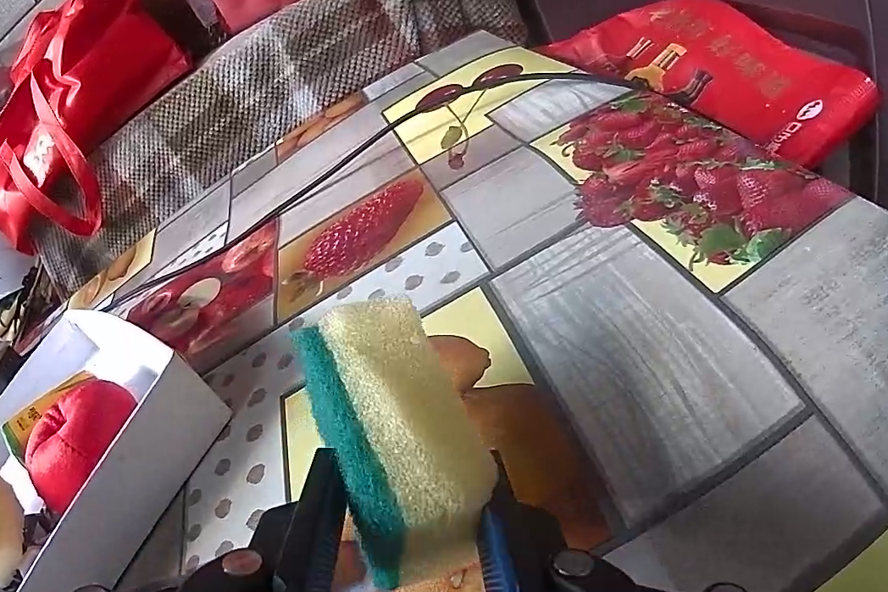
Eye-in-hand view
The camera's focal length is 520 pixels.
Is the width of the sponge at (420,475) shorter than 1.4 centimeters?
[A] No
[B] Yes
[A] No

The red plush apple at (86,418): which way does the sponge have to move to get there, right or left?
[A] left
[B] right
[A] left

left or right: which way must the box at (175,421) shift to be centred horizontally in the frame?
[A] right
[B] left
[A] right

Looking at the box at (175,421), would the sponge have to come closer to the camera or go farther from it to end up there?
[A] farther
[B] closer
[A] farther

